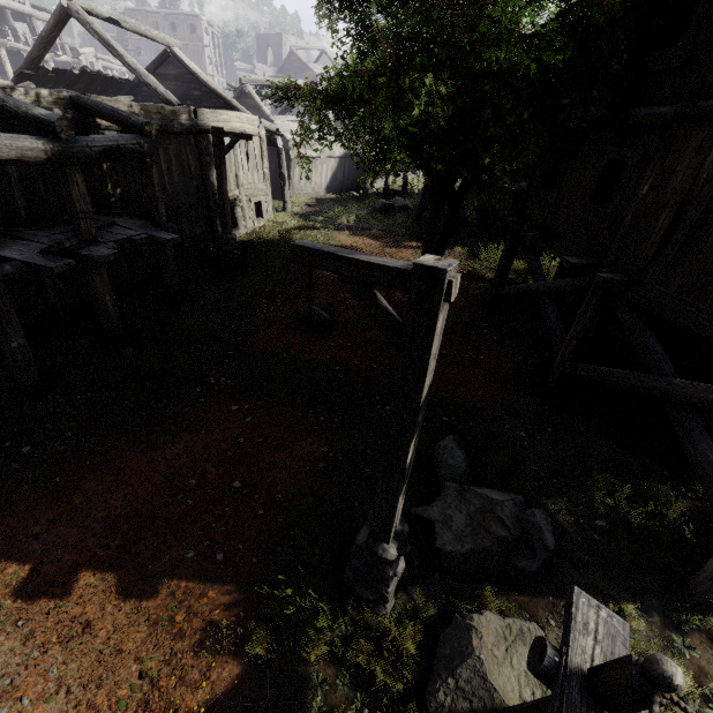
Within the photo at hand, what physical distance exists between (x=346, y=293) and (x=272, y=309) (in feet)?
9.61

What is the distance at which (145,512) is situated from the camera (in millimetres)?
6180

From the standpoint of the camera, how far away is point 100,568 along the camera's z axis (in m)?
5.41

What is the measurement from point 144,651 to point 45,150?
30.5ft

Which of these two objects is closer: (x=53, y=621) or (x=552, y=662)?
(x=552, y=662)

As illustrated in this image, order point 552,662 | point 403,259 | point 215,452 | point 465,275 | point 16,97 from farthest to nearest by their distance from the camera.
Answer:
1. point 403,259
2. point 465,275
3. point 16,97
4. point 215,452
5. point 552,662

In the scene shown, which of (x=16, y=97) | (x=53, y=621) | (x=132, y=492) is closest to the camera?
(x=53, y=621)

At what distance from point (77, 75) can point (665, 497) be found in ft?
83.7

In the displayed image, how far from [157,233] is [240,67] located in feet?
215

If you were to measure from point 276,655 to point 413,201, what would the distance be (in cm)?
2596

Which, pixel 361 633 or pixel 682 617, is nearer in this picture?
pixel 361 633

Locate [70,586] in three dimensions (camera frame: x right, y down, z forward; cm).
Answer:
(-402, 323, 522)

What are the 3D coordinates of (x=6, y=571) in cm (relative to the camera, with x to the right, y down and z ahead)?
(-502, 307, 531)

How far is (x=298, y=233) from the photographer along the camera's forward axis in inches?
742

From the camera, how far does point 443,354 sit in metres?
10.6

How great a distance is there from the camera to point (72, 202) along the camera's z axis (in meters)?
8.40

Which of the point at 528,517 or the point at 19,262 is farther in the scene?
the point at 19,262

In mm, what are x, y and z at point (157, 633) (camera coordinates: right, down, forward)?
(-2584, 3587, 4826)

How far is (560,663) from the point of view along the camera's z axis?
3013 millimetres

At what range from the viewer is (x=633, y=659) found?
2.61 m

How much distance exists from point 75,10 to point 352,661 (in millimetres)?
21054

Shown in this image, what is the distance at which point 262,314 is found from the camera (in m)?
11.9

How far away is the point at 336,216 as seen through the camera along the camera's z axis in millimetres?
21217
